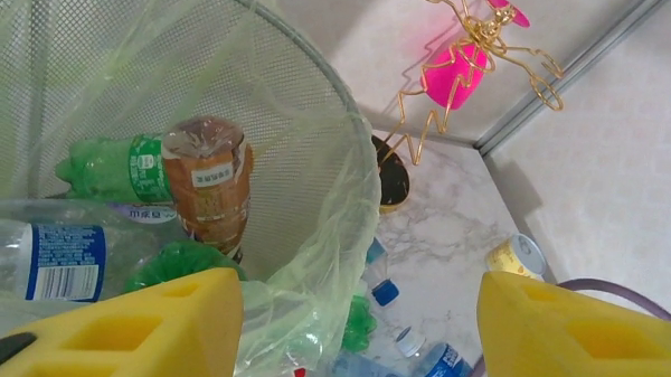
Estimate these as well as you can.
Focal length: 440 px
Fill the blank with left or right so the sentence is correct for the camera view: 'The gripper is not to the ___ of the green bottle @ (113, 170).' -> Left
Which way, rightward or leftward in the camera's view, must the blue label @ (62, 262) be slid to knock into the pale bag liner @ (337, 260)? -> Rightward
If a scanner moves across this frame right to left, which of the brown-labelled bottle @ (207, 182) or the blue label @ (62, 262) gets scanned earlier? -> The brown-labelled bottle
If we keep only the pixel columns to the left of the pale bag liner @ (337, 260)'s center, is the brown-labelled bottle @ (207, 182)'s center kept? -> Yes
